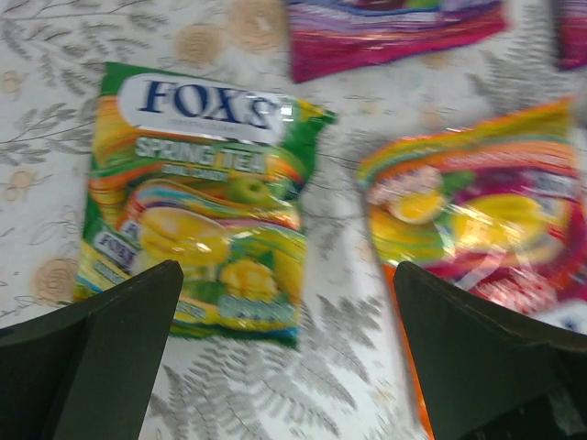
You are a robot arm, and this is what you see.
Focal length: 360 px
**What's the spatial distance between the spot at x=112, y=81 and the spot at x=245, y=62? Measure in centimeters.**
8.1 cm

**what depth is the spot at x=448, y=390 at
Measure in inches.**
4.0 in

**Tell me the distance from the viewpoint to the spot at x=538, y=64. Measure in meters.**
0.232 m

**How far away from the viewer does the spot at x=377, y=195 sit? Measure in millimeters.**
206 mm

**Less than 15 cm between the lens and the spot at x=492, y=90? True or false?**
False

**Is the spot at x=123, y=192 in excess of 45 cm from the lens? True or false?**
False

